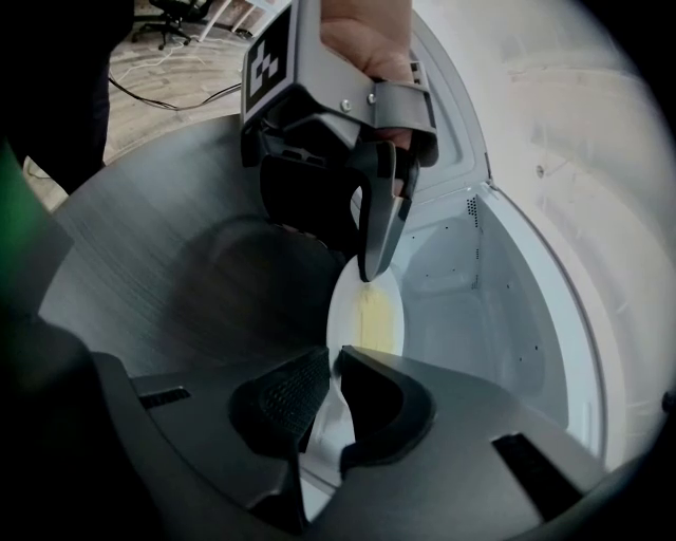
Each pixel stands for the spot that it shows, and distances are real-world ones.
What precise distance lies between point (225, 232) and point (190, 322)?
0.084m

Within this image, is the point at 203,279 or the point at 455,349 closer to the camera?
the point at 203,279

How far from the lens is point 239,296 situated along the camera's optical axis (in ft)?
0.423

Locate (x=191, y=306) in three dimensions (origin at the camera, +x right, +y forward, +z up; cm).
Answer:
(-11.0, 9.6, -2.9)

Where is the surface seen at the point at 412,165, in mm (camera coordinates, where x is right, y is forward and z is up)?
(55, 97, 75)

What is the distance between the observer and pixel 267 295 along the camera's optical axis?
0.151 meters

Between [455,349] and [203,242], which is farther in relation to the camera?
[455,349]

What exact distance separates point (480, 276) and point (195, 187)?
49.2cm

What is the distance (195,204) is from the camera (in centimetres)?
11.4

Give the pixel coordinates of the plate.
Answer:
(343, 309)

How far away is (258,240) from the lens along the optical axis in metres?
0.157

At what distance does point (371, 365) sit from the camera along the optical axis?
7.8cm

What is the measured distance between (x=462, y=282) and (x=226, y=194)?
47.0cm

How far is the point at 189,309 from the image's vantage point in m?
0.095

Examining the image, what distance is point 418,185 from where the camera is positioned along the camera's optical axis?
20.8cm

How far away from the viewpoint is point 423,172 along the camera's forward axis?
0.194 meters

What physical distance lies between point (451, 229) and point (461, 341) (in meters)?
0.235

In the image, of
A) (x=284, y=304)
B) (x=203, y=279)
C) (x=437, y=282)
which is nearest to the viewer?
(x=203, y=279)
